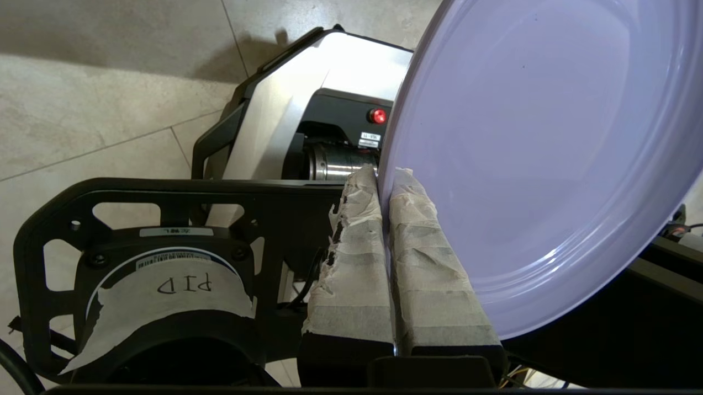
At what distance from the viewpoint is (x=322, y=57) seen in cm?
56.1

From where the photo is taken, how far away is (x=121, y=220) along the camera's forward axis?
29.46 inches

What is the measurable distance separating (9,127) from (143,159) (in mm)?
205

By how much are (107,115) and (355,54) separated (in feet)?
1.575

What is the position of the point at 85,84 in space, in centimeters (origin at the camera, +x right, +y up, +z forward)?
(-47.7, 20.2, 64.1)

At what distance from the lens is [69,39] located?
1.993ft

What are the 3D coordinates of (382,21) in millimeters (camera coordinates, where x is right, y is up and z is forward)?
(71, 406, 830)

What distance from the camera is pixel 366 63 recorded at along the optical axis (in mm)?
593

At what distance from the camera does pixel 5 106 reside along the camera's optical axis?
0.605 m

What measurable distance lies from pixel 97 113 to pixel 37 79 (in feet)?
0.308

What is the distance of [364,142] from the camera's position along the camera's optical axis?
0.656 meters

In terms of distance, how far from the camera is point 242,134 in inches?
22.16

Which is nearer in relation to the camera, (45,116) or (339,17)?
(45,116)

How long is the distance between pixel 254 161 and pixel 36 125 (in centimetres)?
41.1

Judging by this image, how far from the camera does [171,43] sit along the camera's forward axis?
0.673 m

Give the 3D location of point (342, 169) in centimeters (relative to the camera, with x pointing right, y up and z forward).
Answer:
(-1.7, 5.4, 68.6)

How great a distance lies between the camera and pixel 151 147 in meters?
0.724

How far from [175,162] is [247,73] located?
242mm

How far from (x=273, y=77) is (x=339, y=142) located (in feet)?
0.618

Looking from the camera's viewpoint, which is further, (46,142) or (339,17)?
(339,17)
